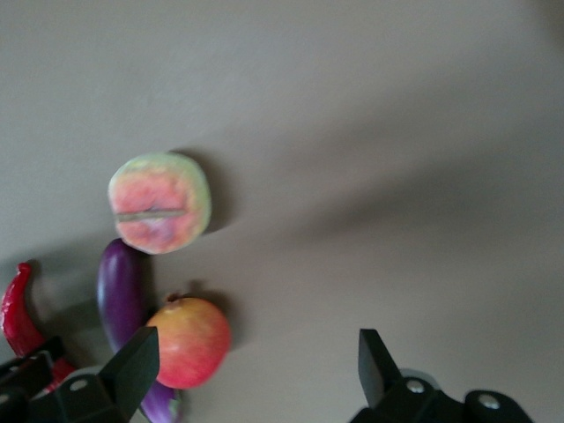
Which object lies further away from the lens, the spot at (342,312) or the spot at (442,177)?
the spot at (342,312)

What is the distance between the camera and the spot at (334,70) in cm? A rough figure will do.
approximately 27 centimeters

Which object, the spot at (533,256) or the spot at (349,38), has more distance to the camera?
the spot at (533,256)

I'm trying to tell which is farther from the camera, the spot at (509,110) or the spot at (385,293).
the spot at (385,293)

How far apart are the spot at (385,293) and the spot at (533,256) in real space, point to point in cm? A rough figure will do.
approximately 13 centimeters

